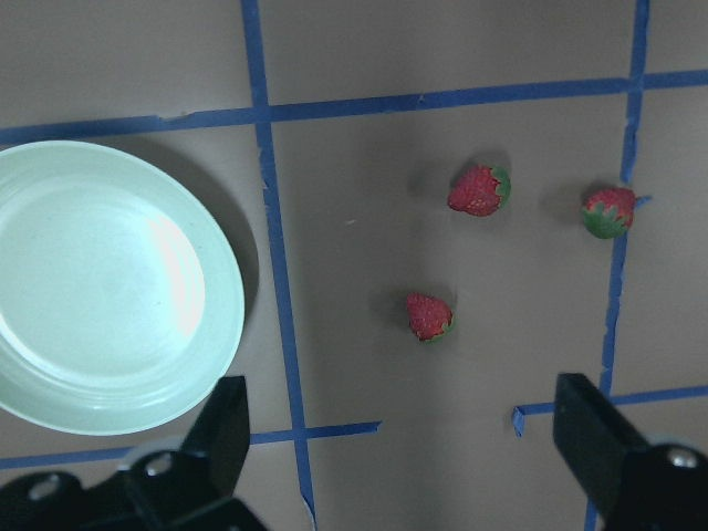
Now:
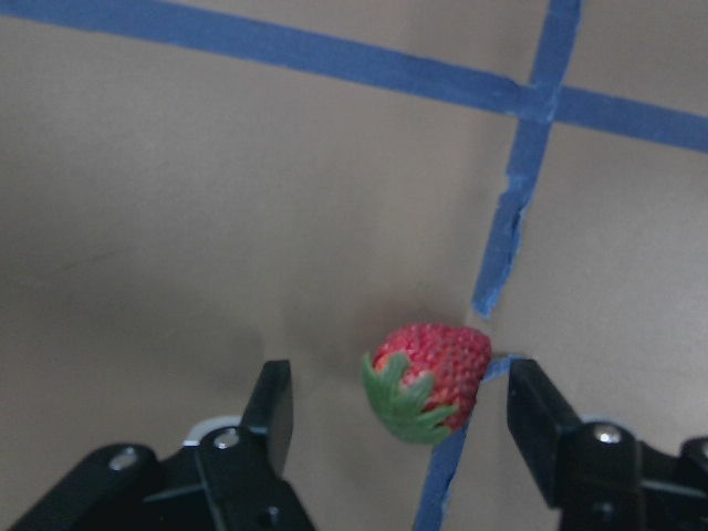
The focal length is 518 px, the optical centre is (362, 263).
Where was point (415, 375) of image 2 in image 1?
[608, 208]
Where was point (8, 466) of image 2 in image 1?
[428, 297]
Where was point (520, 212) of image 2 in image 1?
[634, 133]
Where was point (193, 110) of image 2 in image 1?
[491, 126]
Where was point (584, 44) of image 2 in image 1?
[650, 53]
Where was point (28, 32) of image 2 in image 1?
[426, 113]
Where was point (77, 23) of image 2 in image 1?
[445, 104]
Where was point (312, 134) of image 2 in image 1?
[540, 123]
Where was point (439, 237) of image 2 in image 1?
[599, 153]
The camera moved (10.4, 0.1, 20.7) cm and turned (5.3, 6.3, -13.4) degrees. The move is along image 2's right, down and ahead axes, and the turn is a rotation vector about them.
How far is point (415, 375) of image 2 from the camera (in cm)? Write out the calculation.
In image 1: (608, 208)
Lens distortion: small
With the camera's turn undone = (608, 208) rotated by (-5.3, -6.3, 13.4) degrees = (542, 306)
Shift in x = 542 - 415 = 127 px
Pixels from centre = 542 - 362 = 180 px
Depth = (focal length · move right - pixels from centre · move ahead) / shift = (518 · 10.4 - 180 · 20.7) / 127 = (5387.2 - 3726) / 127 = 1661.2 / 127 = 13.1 cm
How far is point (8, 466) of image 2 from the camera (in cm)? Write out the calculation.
In image 1: (428, 297)
Lens distortion: small
With the camera's turn undone = (428, 297) rotated by (-5.3, -6.3, 13.4) degrees = (356, 353)
Shift in x = 356 - 8 = 348 px
Pixels from centre = 356 - 362 = -6 px
Depth = (focal length · move right - pixels from centre · move ahead) / shift = (518 · 10.4 - (-6) · 20.7) / 348 = (5387.2 - (-124.2)) / 348 = 5511.4 / 348 = 15.8 cm
